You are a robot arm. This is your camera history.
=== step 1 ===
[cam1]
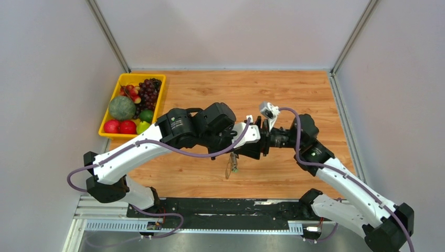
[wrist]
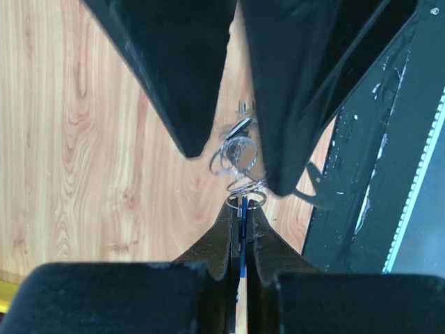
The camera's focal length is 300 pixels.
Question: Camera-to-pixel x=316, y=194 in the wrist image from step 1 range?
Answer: Estimated at 0.417 meters.

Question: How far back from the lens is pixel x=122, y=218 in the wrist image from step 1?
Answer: 0.485 meters from the camera.

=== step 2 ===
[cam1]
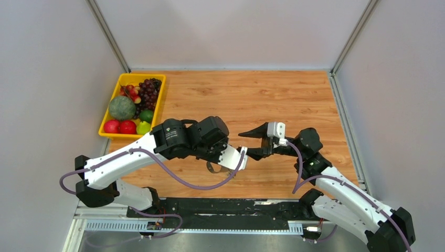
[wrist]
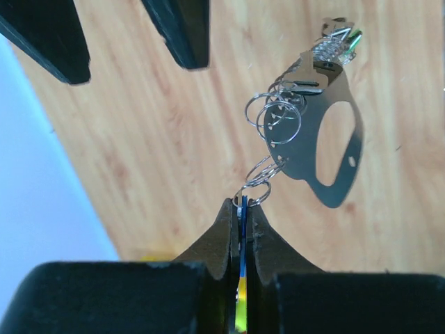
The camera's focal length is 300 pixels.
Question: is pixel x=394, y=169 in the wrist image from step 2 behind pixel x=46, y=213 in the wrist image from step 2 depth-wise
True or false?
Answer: False.

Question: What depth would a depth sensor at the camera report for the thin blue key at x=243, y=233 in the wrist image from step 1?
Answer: The depth is 0.101 meters.

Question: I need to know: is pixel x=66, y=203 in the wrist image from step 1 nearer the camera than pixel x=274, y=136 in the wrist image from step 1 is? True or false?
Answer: False.

